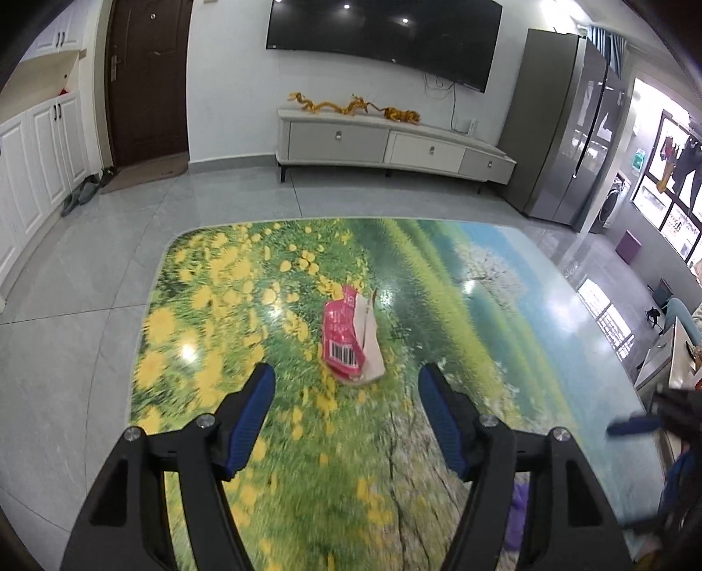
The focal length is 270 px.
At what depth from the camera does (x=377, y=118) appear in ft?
4.67

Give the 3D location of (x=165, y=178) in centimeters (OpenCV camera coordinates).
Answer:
(-126.8, -82.3, 143.8)

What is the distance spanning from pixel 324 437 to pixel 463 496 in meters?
0.11

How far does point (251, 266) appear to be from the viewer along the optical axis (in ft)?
0.87

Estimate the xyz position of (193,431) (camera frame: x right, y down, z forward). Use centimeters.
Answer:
(-4.6, 4.1, 6.4)

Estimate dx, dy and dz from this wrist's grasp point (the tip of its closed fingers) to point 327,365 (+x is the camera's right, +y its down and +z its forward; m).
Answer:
(-0.013, 0.014, 0.057)

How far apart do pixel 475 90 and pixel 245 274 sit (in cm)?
219.0

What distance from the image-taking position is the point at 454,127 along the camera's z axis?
168.2 centimetres

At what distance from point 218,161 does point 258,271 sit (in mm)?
1682

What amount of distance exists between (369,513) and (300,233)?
288mm

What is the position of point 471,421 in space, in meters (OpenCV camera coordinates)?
(0.040, 0.041, 0.074)

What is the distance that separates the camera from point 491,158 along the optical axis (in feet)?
5.41

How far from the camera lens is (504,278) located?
1.036ft

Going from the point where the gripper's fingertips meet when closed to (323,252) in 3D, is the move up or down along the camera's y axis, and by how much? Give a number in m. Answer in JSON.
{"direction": "up", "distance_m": 0.083}

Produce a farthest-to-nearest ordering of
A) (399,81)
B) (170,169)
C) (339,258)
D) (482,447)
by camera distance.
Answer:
(170,169) > (399,81) > (339,258) > (482,447)

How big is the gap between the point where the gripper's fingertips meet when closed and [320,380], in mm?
72

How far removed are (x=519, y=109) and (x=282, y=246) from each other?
2.43m

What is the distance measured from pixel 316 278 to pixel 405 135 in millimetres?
1557

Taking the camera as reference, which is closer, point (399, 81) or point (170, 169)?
point (399, 81)

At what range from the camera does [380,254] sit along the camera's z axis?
30.6 centimetres

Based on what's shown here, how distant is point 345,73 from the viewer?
1252 mm

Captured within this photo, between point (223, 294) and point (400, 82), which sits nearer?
point (223, 294)

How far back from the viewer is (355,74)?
126.8cm

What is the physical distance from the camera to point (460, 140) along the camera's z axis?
152.5 cm

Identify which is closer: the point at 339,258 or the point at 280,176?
the point at 339,258

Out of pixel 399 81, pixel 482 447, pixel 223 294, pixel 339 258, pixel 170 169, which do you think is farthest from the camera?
pixel 170 169

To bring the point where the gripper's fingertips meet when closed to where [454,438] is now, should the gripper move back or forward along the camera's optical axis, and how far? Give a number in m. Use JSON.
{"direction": "back", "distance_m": 0.059}
